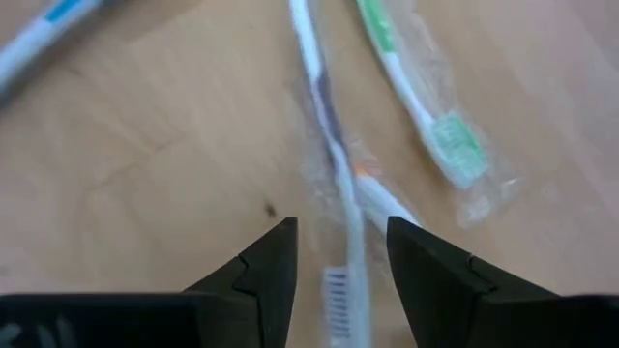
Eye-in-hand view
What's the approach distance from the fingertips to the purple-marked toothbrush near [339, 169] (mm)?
28
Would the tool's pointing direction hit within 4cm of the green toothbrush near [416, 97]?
no
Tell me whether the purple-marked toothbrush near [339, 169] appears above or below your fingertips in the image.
above
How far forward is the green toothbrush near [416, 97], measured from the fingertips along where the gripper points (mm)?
45
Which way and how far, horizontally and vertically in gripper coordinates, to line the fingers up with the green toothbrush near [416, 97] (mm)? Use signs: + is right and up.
36, 40
